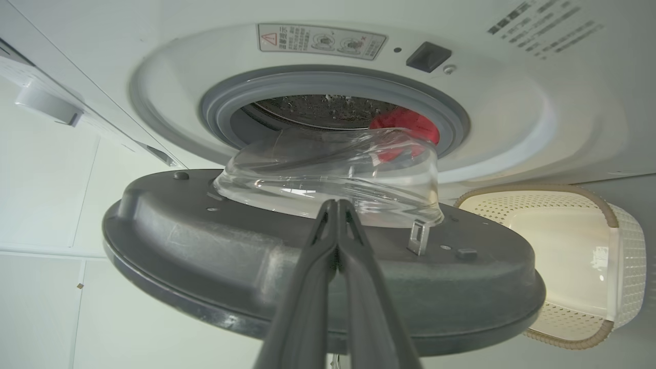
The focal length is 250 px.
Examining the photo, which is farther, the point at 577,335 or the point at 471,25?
the point at 577,335

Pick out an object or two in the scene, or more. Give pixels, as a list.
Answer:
- machine (512,118)

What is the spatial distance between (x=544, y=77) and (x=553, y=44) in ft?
0.09

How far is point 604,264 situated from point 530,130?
13.58 inches

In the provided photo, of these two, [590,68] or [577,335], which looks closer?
[590,68]

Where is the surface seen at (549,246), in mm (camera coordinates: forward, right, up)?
(449, 403, -74)

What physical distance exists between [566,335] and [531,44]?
49.8 cm

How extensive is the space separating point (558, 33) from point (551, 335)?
0.50 metres

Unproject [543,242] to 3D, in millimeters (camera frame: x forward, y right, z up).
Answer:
(458, 400, -69)

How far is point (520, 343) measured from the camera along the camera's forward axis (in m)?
0.47

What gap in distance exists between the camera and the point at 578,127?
0.585 feet

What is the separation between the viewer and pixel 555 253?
1.442 ft

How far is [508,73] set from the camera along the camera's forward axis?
14.2 centimetres

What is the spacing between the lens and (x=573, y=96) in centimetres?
14.7

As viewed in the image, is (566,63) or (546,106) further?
(546,106)

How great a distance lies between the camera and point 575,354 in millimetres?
388

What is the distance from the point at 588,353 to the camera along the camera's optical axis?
0.37m

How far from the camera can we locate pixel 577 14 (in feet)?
0.32
